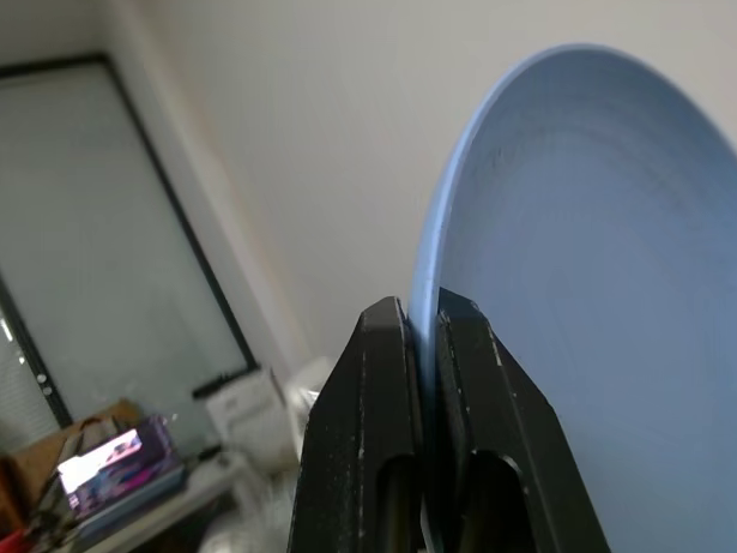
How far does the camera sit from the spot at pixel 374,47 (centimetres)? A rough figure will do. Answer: About 82 centimetres.
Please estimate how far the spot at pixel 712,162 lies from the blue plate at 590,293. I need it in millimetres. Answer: My estimate is 82 millimetres.
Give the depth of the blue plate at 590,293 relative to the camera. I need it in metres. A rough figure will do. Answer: Around 0.14 metres.
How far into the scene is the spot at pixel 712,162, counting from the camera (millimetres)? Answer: Roughly 172 millimetres from the viewpoint.
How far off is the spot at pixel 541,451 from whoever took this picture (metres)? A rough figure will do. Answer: Maybe 0.06 metres.
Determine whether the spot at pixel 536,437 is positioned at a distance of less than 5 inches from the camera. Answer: yes
